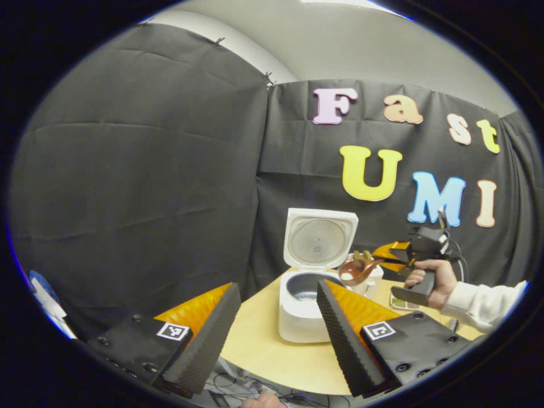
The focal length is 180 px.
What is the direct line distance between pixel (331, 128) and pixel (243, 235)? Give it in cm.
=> ~93.6cm
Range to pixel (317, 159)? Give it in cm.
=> Somewhere near 101.9cm.
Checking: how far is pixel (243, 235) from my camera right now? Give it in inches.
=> Depth: 44.3in.
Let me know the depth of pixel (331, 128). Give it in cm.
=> The depth is 96.4cm.
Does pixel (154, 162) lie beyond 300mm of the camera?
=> yep
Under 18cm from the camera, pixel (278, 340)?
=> nope
